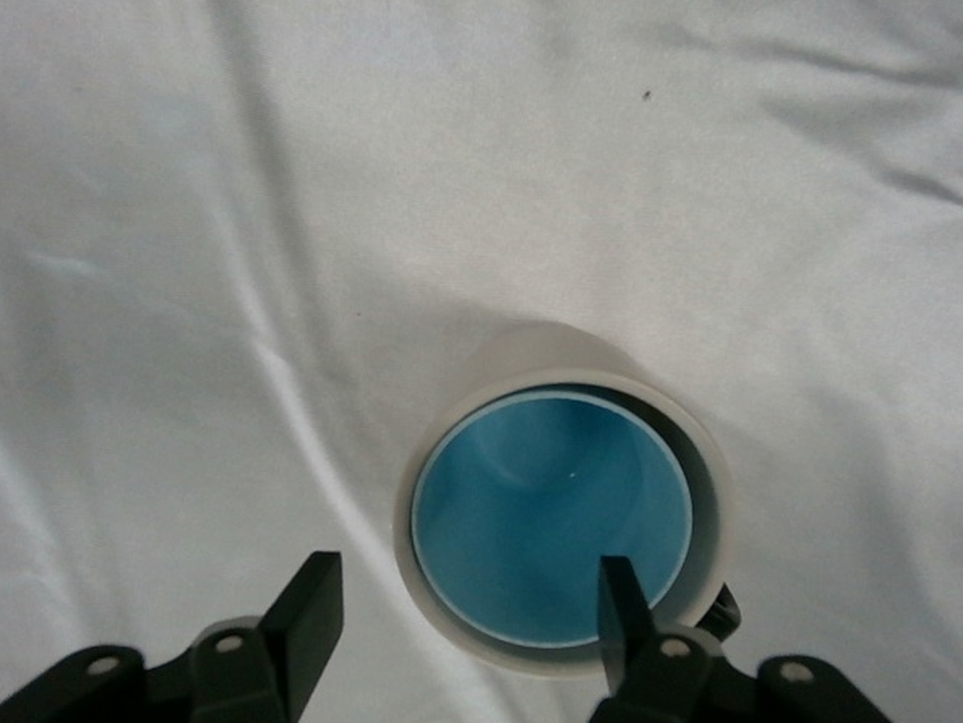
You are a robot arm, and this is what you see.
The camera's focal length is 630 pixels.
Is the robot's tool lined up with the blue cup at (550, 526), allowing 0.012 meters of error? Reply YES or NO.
NO.
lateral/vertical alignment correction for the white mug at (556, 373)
Move the gripper 0.023 meters to the right and 0.059 meters up.
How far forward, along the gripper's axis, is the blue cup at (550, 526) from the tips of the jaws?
Roughly 0.060 meters.
